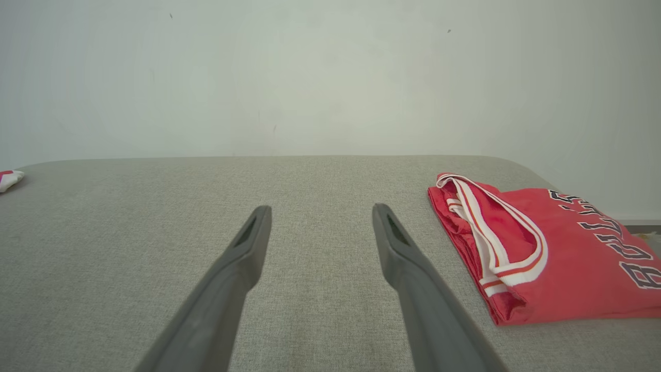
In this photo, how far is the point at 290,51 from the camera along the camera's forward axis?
52.3cm

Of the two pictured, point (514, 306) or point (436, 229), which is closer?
point (514, 306)

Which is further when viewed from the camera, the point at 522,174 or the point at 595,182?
the point at 595,182

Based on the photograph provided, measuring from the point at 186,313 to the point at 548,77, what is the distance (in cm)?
74.6

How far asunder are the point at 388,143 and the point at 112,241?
21.79 inches

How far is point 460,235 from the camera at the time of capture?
0.25 meters

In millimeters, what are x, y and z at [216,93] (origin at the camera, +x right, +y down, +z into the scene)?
(-265, -257, 573)

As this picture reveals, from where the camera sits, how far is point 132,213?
304 mm

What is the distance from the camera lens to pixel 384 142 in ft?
2.03

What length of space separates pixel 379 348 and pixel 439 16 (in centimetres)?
58.7

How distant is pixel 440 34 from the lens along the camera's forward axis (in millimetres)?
495

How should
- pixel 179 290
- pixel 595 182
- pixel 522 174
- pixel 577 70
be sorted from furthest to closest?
pixel 595 182, pixel 577 70, pixel 522 174, pixel 179 290

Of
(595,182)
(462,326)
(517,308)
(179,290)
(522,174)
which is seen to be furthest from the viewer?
(595,182)

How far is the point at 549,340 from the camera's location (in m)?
0.18

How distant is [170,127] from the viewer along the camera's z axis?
2.036ft

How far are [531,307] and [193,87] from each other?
27.39 inches

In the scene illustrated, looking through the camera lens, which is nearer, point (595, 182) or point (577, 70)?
point (577, 70)

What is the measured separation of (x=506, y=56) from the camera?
506 millimetres

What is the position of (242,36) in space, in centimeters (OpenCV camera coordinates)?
(-18.4, -34.9, 51.1)

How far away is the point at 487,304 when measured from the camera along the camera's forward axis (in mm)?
201

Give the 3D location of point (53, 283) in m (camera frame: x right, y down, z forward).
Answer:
(-0.261, 0.075, 0.220)

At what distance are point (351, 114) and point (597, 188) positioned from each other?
70.1 cm

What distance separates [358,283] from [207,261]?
0.484 ft
